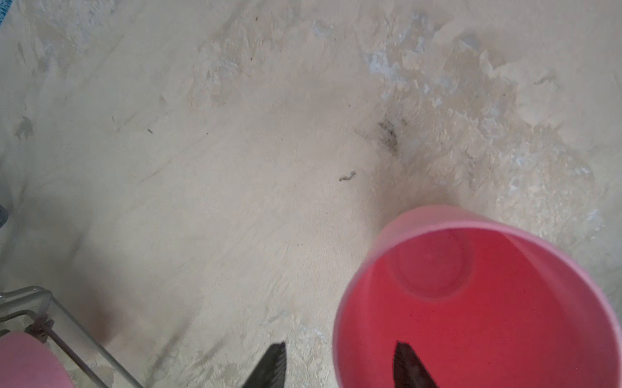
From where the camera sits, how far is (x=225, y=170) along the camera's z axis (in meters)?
0.213

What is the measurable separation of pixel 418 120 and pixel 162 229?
0.681 ft

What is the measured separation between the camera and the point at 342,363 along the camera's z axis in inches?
3.46

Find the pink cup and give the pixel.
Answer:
(484, 325)

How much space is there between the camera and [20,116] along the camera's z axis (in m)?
0.274

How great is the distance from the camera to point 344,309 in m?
0.087

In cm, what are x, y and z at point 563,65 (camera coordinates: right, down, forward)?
(14.0, -6.7, 14.3)

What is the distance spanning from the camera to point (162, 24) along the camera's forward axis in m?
0.221

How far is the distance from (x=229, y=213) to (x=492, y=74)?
192mm

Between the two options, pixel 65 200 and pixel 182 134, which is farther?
pixel 65 200

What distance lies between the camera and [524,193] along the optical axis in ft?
0.500

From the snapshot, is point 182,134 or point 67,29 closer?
point 182,134

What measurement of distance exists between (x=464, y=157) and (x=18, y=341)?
307 mm

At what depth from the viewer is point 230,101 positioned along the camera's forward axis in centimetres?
20.8

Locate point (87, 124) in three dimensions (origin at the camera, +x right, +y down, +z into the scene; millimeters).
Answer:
(-180, -53, 251)

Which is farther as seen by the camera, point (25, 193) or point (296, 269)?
point (25, 193)

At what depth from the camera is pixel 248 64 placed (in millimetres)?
202

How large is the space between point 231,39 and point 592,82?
0.222m
